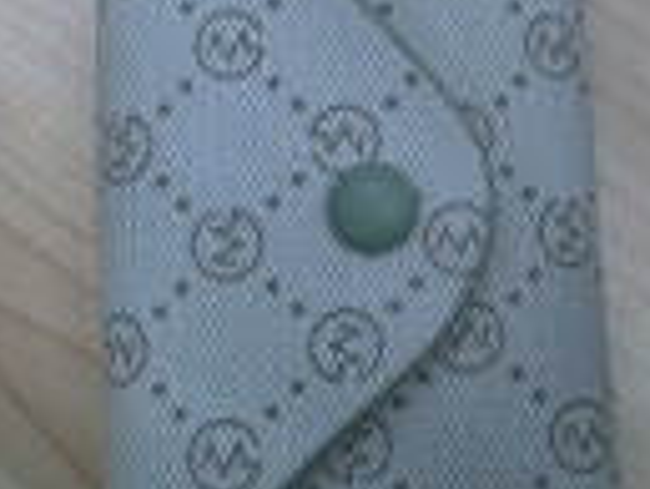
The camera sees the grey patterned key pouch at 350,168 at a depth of 13 cm.
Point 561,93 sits 14 cm from the camera.
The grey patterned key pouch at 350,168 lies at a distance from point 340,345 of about 2 cm.
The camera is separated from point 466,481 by 13 cm.
